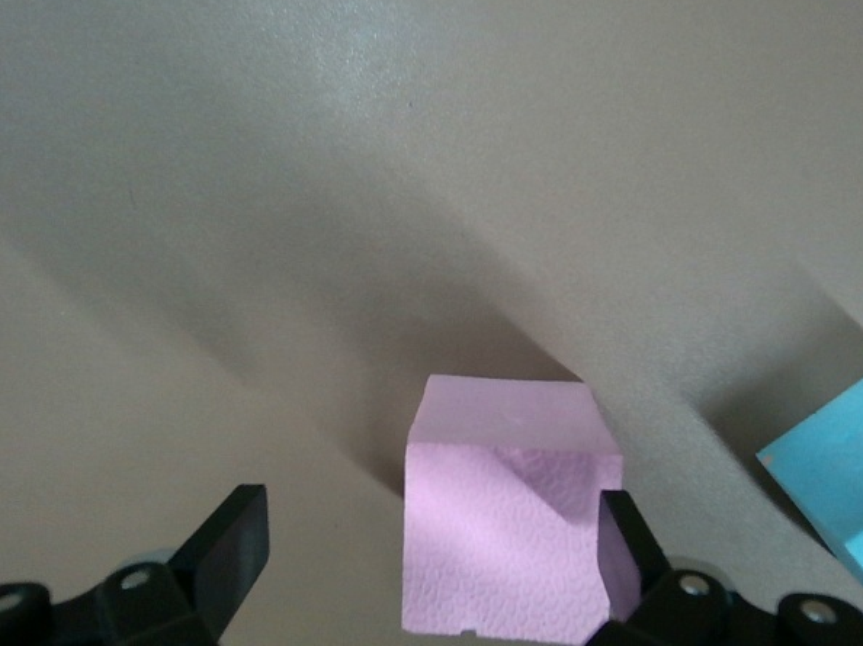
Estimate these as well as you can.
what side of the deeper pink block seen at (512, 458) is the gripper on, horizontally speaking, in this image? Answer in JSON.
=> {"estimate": "left"}
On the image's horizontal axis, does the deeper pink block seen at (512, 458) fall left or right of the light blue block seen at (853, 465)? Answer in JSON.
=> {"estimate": "left"}
